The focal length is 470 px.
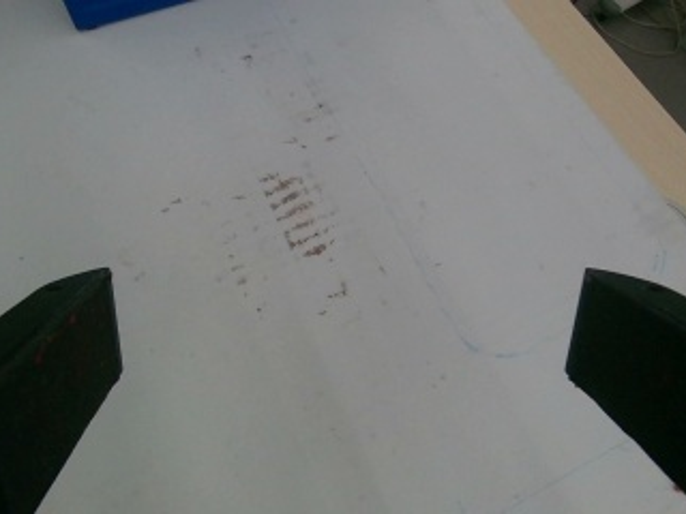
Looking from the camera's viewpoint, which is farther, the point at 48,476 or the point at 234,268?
the point at 234,268

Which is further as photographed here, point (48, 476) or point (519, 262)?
point (519, 262)

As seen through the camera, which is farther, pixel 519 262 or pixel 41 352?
pixel 519 262

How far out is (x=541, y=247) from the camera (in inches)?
13.71

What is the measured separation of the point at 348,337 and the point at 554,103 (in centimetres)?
26.8

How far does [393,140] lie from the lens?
0.37m

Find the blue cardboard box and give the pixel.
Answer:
(114,11)

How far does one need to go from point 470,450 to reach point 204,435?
15.9 cm

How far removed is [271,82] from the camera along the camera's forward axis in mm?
372

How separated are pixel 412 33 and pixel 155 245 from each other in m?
0.29

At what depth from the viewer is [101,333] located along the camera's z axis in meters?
0.08

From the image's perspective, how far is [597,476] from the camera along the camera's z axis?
0.961 ft

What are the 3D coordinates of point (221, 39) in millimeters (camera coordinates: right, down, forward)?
(-102, -183, 382)

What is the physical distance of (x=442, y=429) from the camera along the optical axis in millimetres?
289

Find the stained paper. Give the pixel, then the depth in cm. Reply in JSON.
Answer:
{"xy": [294, 354], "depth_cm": 29.2}

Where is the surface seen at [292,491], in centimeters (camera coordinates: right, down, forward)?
(-2.9, 13.4, 26.3)

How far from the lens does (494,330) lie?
318 millimetres

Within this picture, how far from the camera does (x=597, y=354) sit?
0.09 meters

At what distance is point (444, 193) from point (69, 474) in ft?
1.00
